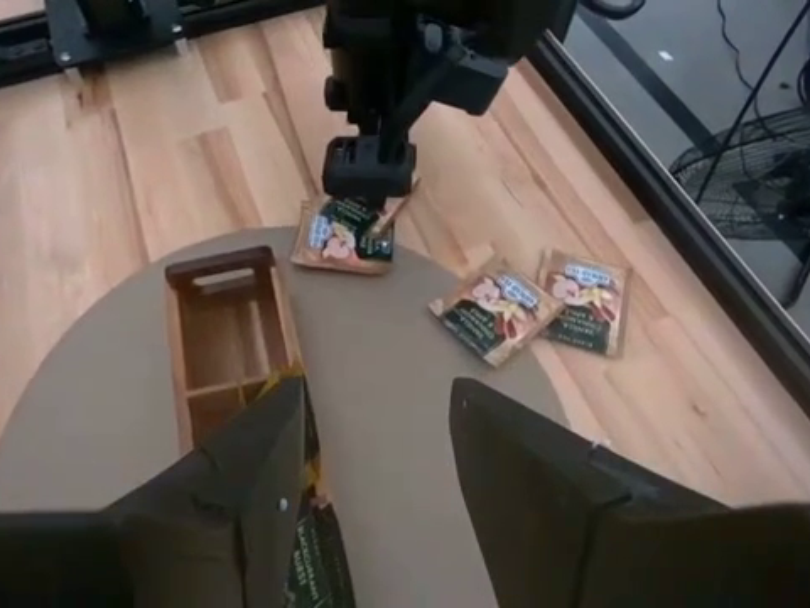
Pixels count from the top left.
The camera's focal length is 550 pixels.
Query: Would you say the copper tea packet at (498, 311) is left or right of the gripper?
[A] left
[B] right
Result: B
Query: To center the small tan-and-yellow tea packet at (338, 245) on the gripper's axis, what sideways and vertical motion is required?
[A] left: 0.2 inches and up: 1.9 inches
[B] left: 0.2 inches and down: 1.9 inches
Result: B
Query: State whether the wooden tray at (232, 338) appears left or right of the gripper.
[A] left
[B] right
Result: A
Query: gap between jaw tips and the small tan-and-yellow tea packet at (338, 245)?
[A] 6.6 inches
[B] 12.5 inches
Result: B
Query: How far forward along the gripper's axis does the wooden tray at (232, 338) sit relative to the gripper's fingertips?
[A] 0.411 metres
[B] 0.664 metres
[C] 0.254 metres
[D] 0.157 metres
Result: C
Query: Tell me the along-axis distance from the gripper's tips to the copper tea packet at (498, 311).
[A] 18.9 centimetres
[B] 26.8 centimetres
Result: B
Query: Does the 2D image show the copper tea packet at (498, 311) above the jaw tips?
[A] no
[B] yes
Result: B
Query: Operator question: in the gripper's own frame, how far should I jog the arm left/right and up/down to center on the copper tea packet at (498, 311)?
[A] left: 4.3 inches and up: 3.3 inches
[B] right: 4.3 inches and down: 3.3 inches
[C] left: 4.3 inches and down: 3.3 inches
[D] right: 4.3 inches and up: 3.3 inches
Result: B
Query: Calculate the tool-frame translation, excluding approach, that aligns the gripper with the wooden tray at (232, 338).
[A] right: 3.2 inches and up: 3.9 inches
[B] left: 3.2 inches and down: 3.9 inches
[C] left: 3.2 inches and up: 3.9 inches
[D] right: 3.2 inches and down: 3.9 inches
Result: B
